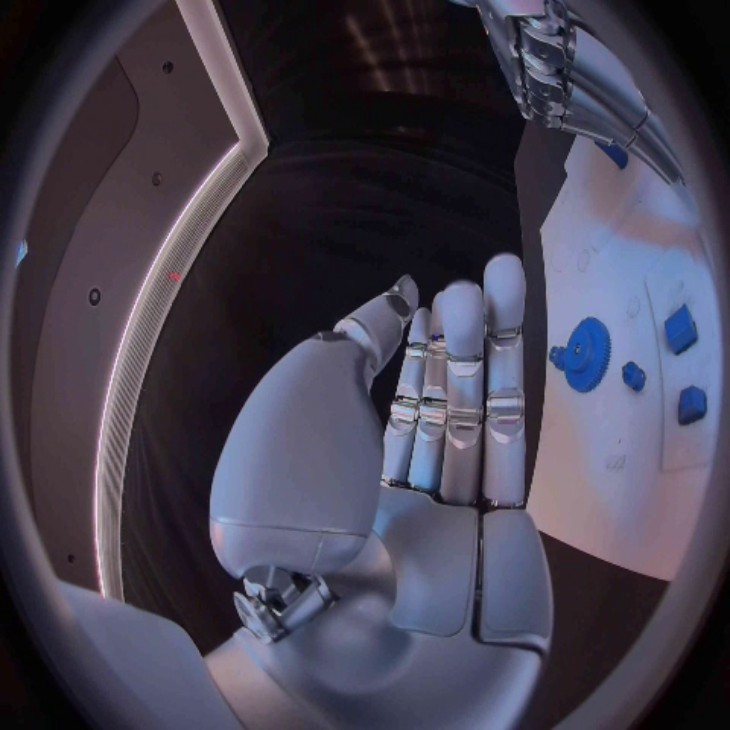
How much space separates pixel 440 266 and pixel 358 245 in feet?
0.905

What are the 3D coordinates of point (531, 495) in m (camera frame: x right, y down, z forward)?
(0.199, 0.127, 0.184)

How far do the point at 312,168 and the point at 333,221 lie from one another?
16.87 inches

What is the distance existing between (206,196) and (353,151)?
96.5 centimetres

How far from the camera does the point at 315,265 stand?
0.673 metres

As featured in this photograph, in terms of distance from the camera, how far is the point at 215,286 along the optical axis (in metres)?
0.820

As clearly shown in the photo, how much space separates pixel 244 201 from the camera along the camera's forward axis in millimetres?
966

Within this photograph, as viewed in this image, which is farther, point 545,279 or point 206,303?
point 206,303

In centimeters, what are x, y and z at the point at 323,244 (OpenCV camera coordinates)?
(-16.3, -35.2, 69.0)

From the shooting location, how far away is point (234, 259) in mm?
822

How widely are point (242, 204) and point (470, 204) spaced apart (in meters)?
1.219

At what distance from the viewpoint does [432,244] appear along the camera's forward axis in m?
0.590

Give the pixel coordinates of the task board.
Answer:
[609, 473]

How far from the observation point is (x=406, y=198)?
0.655 m

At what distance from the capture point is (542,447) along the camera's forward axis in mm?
192

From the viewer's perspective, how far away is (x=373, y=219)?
0.662 metres

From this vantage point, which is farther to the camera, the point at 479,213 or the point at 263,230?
the point at 263,230

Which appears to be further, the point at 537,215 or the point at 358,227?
the point at 358,227
